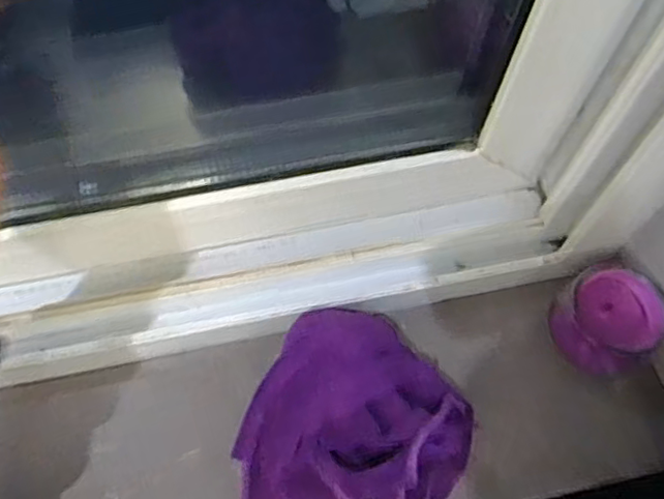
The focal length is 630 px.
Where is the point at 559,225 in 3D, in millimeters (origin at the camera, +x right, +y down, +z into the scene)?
(150, -17, 430)

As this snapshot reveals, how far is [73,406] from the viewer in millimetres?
396

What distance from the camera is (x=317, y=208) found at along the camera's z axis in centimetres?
44.4

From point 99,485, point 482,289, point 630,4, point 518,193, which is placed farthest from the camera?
point 518,193

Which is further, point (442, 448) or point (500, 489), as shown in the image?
point (500, 489)

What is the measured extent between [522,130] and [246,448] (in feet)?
0.814

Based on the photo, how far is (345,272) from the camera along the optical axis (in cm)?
41.5

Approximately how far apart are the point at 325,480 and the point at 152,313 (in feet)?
0.528

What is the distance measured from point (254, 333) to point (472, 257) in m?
0.159

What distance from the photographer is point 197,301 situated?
1.408ft

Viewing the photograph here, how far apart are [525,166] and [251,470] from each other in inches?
10.32

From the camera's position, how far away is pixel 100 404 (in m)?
0.399

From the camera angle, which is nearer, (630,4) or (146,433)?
(630,4)

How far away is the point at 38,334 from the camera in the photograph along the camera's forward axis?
401mm

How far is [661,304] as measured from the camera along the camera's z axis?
390 mm

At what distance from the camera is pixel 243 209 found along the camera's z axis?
43.2cm

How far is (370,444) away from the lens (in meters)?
0.350

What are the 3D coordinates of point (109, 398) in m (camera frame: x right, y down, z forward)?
(-0.142, 0.094, 0.401)

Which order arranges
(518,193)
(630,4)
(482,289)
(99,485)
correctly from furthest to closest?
(518,193) → (482,289) → (99,485) → (630,4)

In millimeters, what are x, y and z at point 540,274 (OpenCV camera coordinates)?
(138, 16, 433)

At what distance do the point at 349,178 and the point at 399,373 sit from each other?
13.5cm

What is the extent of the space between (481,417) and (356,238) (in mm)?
145

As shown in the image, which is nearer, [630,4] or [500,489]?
[630,4]
